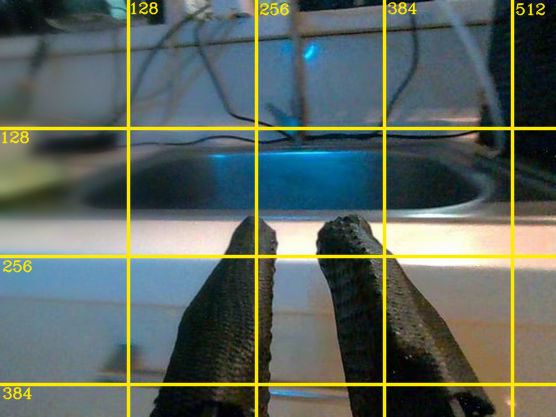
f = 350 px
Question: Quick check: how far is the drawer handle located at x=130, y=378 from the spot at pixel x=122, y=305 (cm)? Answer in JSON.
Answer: {"result_cm": 6.2}

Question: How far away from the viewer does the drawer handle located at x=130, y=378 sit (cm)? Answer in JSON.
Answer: {"result_cm": 25.4}

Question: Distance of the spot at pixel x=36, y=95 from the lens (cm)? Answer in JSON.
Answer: {"result_cm": 77.5}

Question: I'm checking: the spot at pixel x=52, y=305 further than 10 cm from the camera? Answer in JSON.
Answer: {"result": true}

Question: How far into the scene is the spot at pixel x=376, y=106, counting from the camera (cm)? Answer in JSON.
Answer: {"result_cm": 66.9}

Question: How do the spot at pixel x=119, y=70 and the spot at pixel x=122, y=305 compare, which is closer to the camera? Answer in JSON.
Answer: {"result": "spot at pixel x=122, y=305"}

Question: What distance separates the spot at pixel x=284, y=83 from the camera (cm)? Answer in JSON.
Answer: {"result_cm": 67.3}

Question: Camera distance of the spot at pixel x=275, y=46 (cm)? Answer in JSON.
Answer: {"result_cm": 65.3}

